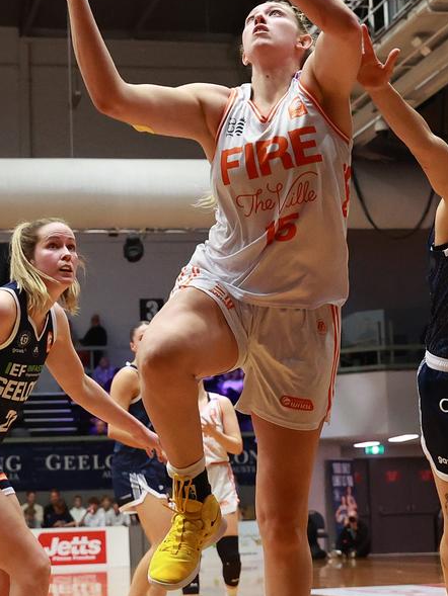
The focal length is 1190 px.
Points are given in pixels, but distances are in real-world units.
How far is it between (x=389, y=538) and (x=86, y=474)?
5832 millimetres

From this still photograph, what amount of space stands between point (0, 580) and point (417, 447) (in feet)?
61.7

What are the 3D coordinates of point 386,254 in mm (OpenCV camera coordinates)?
(3385, -909, 24773)

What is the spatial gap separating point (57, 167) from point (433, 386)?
12741 mm

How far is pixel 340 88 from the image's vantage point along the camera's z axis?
336 centimetres

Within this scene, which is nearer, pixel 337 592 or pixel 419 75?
pixel 337 592

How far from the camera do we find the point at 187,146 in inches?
922

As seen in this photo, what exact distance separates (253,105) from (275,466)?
41.4 inches

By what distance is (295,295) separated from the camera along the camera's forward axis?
331 centimetres

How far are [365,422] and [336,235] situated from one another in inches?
728

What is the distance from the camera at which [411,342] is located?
21.9 m

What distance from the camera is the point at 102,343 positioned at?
2302cm

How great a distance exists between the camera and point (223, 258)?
11.1 ft

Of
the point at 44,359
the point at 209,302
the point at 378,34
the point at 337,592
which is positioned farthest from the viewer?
the point at 378,34

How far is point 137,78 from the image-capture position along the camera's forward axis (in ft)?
77.4

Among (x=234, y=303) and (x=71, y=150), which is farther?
(x=71, y=150)

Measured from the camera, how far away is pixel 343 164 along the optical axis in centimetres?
341

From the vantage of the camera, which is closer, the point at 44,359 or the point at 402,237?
the point at 44,359

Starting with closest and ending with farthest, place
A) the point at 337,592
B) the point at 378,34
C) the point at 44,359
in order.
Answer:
the point at 44,359, the point at 337,592, the point at 378,34

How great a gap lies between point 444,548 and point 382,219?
14.8 meters

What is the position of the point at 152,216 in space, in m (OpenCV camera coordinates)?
(-1.01, -1.16, 16.73)

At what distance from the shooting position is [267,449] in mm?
3367

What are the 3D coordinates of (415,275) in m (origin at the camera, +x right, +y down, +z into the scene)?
(3.97, -0.47, 24.76)
